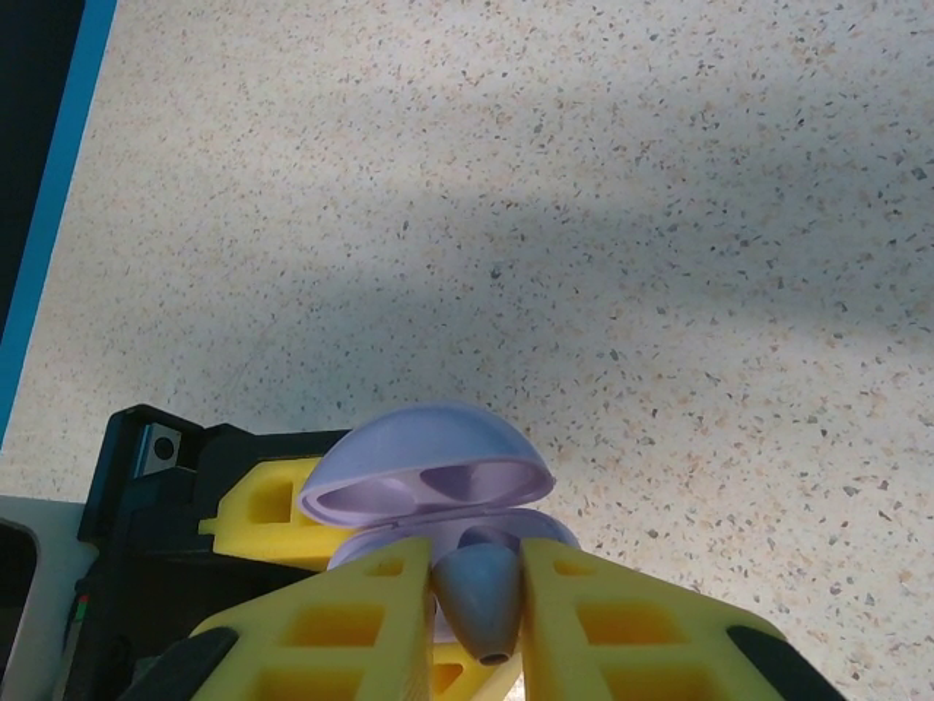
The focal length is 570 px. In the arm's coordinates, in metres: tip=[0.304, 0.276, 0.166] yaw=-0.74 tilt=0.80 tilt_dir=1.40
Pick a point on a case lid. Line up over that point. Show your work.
Case lid: pixel (442, 456)
Where the gripper would land: (668, 503)
Error right in the image ≈ -0.003 m
Error up in the image ≈ 0.019 m
Image right, in the arm's axes = (cos(yaw), sin(yaw)) = (cos(-0.74), sin(-0.74)) = (0.738, -0.674)
Image up, in the arm's axes = (-sin(yaw), cos(yaw)) = (0.674, 0.738)
Move = error right × image right + error up × image up = -0.003 × (0.738, -0.674) + 0.019 × (0.674, 0.738) = (0.011, 0.016) m
Target = tip + move = (0.304, 0.276) + (0.011, 0.016) = (0.315, 0.292) m
Length of the move = √(0.011² + 0.016²) = 0.019 m
Lined up to begin with (within 0.02 m)? 0.019 < 0.02, so yes
